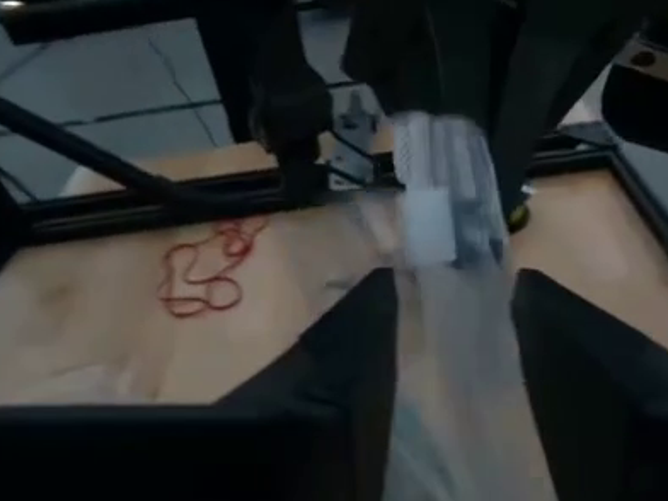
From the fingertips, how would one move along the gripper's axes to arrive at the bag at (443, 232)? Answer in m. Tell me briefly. 0.00 meters to the left, 0.01 meters up and 0.01 meters forward in the gripper frame.
